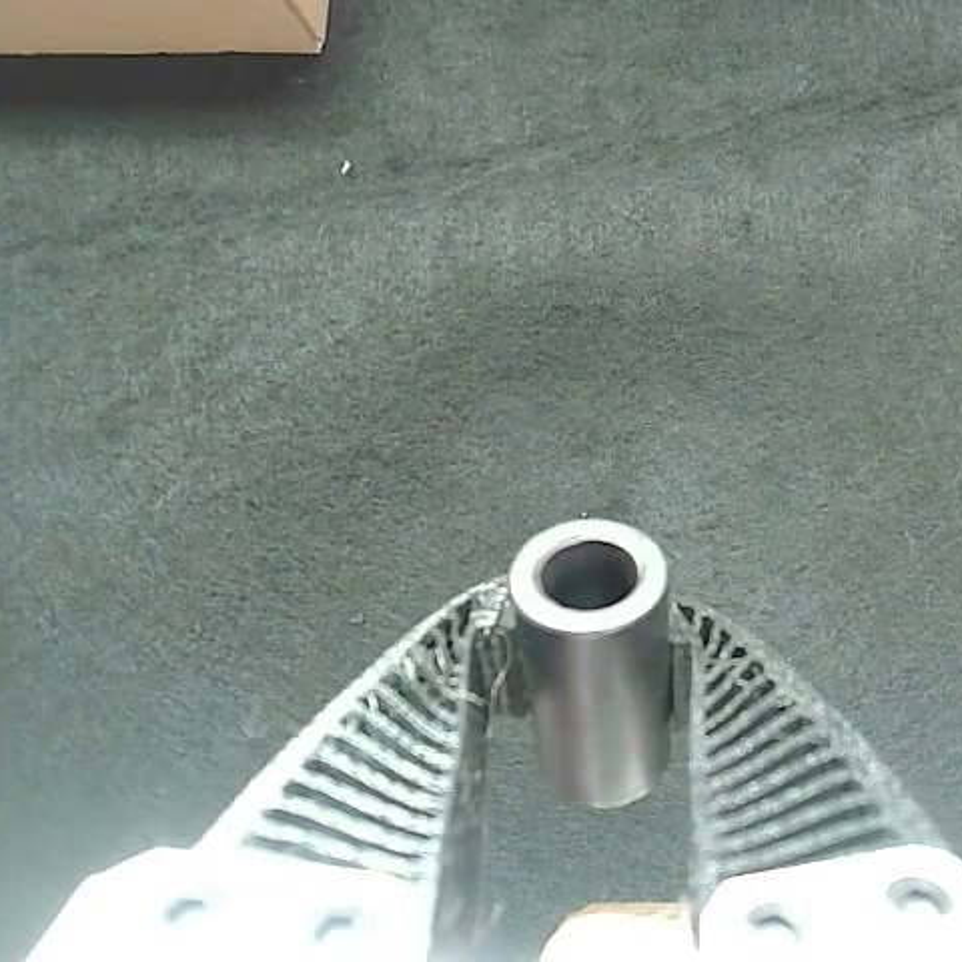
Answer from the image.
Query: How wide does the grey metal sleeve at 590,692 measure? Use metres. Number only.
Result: 0.019
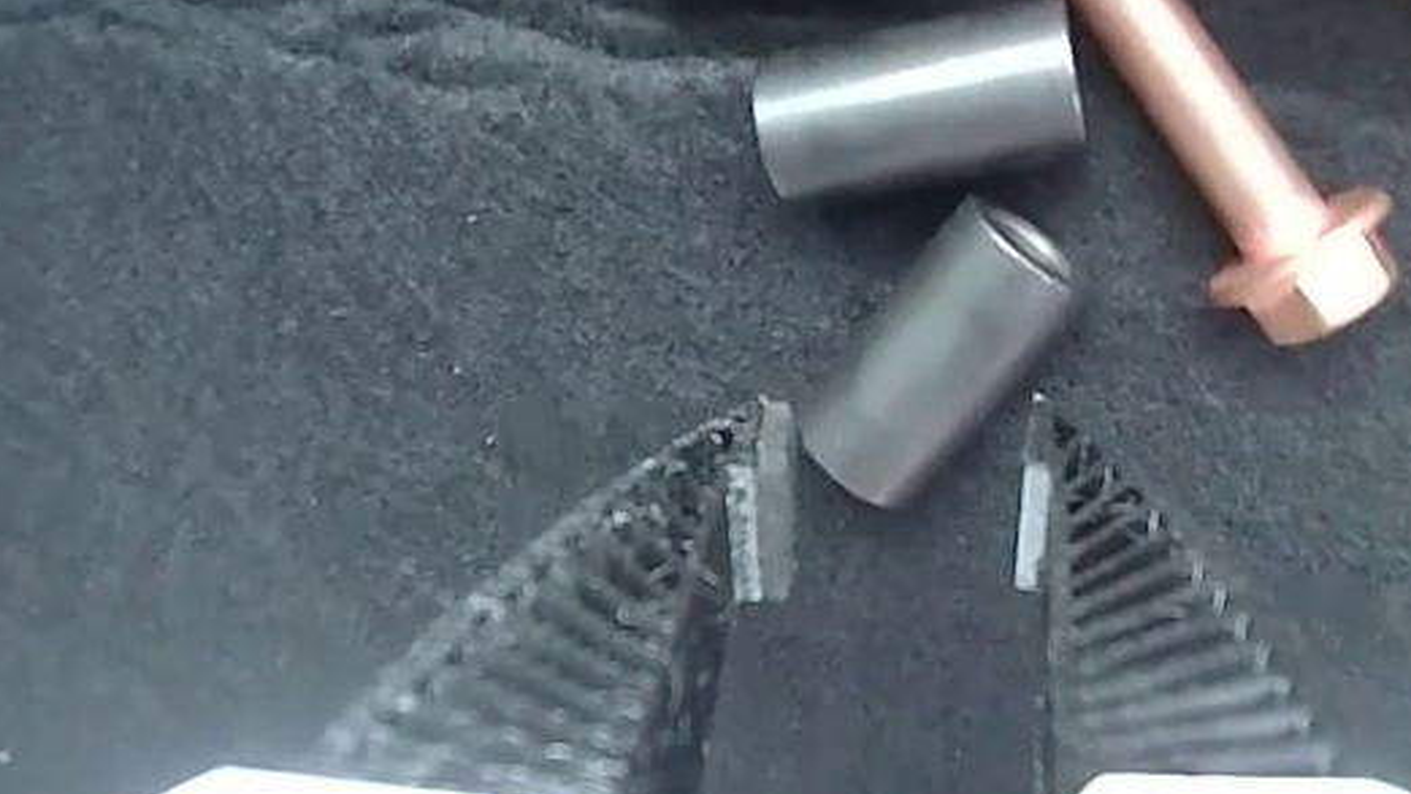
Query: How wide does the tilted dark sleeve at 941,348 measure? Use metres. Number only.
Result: 0.018
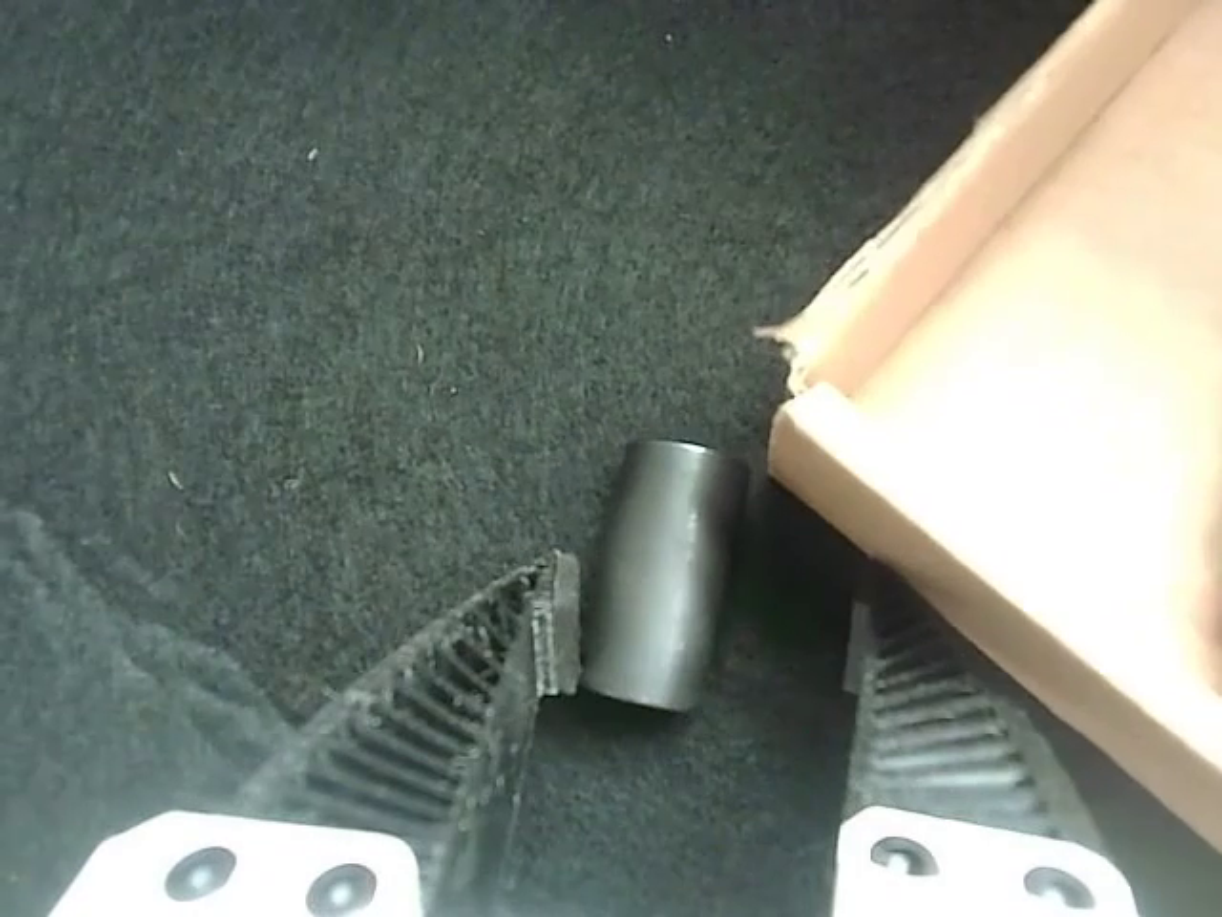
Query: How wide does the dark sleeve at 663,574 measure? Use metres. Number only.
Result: 0.021
